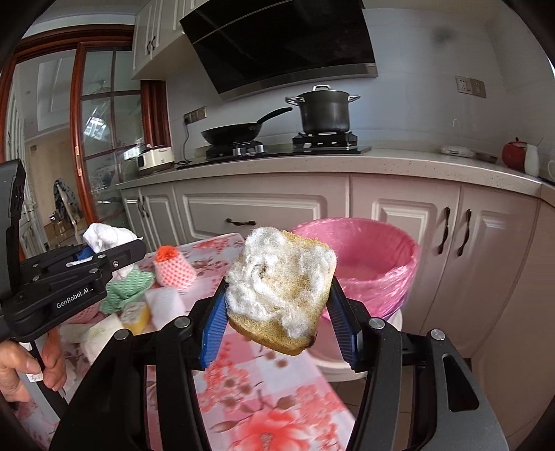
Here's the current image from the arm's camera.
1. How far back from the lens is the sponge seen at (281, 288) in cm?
It's about 10.8 cm away.
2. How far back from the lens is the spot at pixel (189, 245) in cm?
It's about 57.9 cm away.
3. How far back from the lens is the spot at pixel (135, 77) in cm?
It's about 107.0 cm away.
